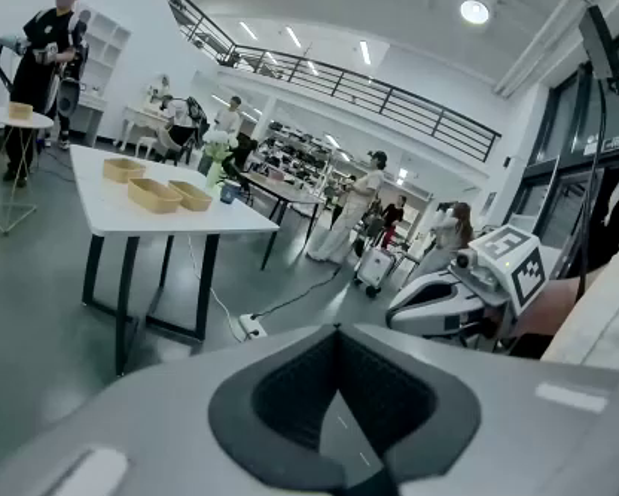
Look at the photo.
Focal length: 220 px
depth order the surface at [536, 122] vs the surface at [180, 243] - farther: the surface at [536, 122]
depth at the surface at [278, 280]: 2.19 meters
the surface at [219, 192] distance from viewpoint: 1.03 meters
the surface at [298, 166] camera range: 4.51 meters
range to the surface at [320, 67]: 4.18 meters
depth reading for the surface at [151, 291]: 1.28 meters
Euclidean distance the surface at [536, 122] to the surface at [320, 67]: 4.57 meters
